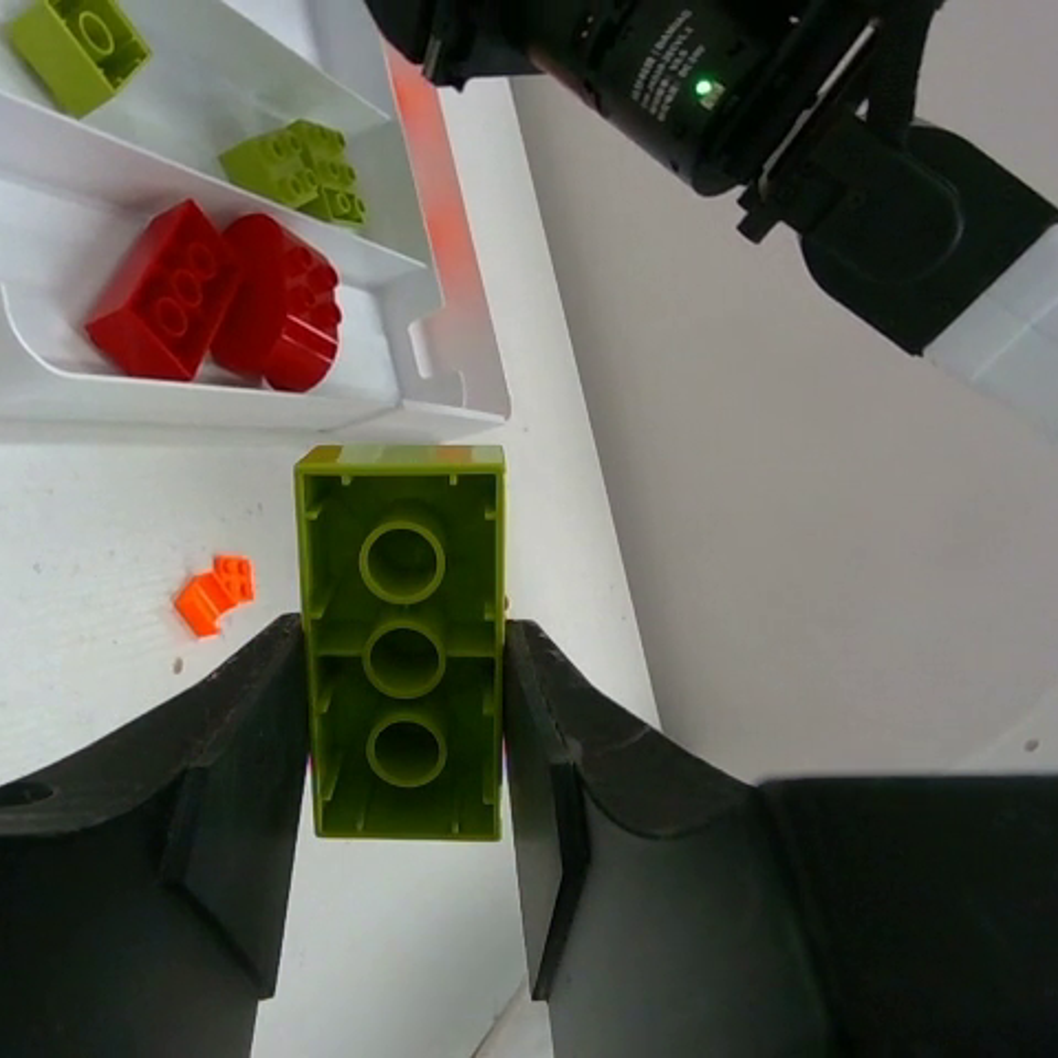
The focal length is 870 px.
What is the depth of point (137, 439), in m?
0.288
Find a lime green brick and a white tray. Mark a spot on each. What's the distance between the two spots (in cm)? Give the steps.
Lime green brick: at (397, 523), depth ≈ 12.8 cm
White tray: at (20, 203), depth ≈ 26.2 cm
Difference in the image plane ≈ 16.0 cm
Depth difference = 26.2 - 12.8 = 13.4 cm
Total distance = √(difference in the image plane² + depth difference²) = √(16.0² + 13.4²) = 20.9 cm
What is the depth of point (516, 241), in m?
0.716
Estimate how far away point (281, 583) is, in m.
0.340
